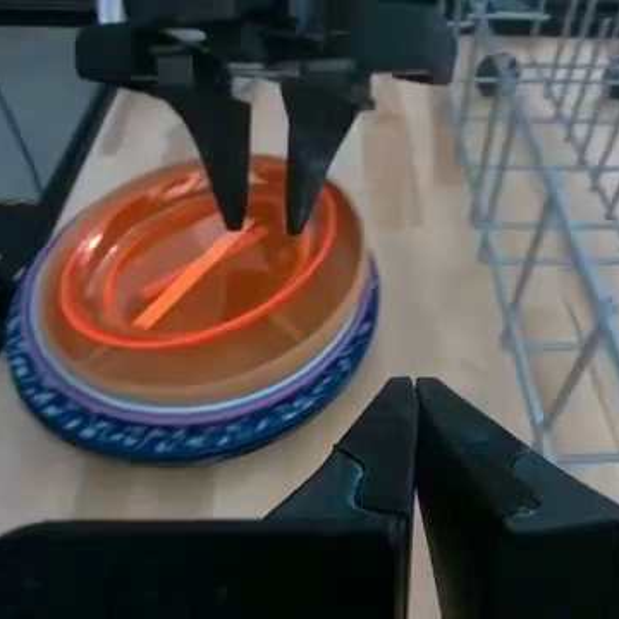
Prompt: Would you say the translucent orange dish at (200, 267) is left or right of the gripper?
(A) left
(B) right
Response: A

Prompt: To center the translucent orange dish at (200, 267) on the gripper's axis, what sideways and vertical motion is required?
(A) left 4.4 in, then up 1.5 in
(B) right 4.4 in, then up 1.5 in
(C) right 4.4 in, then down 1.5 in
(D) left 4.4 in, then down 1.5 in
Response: D

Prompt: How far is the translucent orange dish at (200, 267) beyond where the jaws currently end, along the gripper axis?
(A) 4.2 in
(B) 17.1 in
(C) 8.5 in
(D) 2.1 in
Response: C

